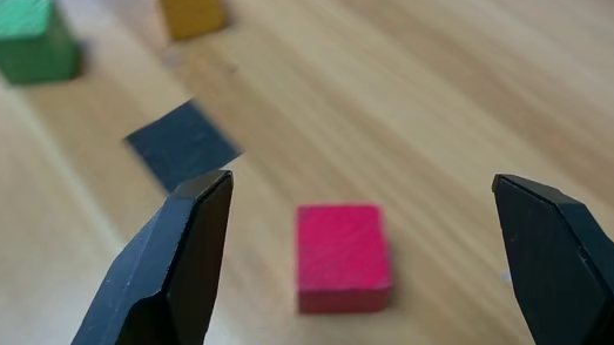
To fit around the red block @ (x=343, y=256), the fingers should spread forty-one millimetres.
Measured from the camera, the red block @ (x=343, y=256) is one hundred ninety-nine millimetres away.
